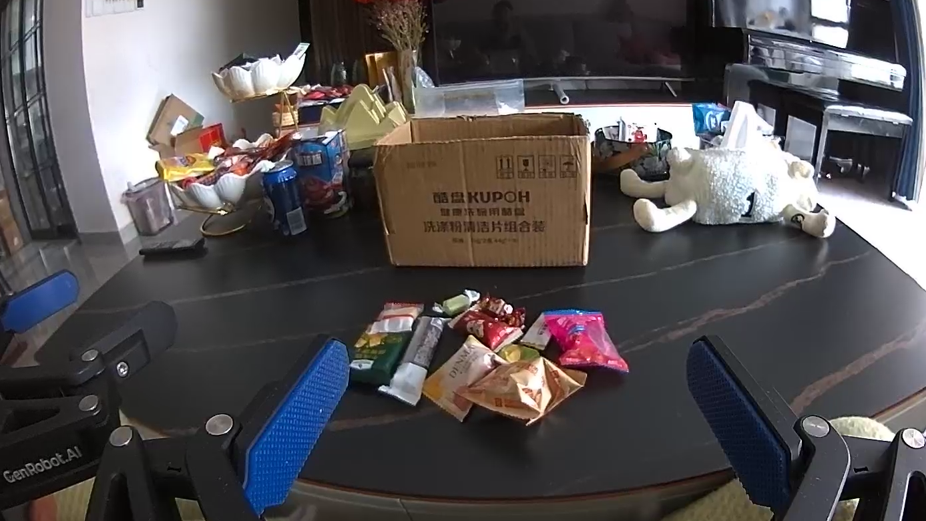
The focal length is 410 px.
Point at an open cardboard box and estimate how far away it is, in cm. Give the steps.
Location: (487, 189)
Endpoints: (377, 191), (589, 188)
Size in the image = sqrt((589 - 377)**2 + (191 - 188)**2) = 212 px
Actual size ~ 23.1 cm
Distance from the camera = focal length * actual size / size in the image = 410 * 23.1 / 212 = 44.7 cm
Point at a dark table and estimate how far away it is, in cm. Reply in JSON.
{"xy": [744, 288], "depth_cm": 40.8}
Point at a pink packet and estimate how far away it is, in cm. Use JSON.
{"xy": [581, 339], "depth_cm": 32.2}
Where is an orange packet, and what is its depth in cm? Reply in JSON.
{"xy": [525, 386], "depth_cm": 26.2}
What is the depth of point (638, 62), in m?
1.828
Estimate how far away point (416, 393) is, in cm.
29.9
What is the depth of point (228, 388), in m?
0.291
